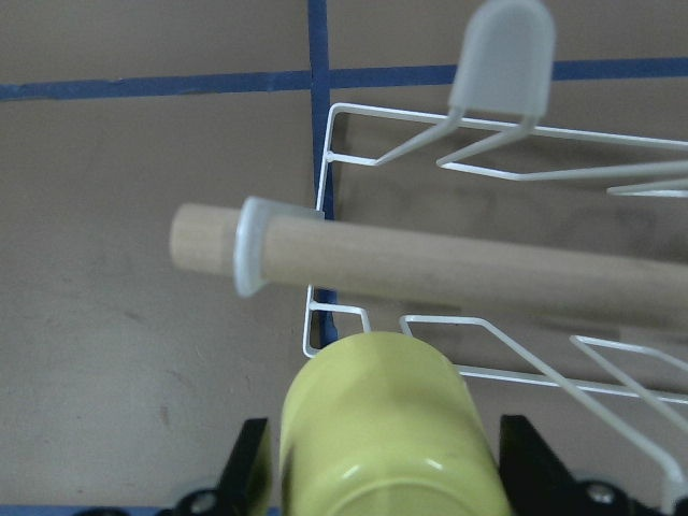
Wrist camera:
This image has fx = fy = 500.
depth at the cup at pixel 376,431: 0.12 m.
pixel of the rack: 434,133
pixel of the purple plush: Purple plush not visible.
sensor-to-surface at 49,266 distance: 0.28 m.
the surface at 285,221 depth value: 0.10 m.
